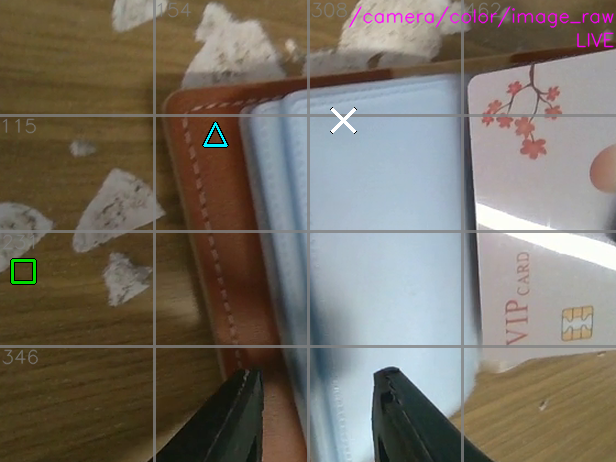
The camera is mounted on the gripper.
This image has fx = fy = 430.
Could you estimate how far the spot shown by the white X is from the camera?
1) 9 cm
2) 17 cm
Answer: 1) 9 cm
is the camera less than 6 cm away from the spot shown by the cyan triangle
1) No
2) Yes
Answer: 1) No
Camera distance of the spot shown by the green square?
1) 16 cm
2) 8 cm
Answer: 2) 8 cm
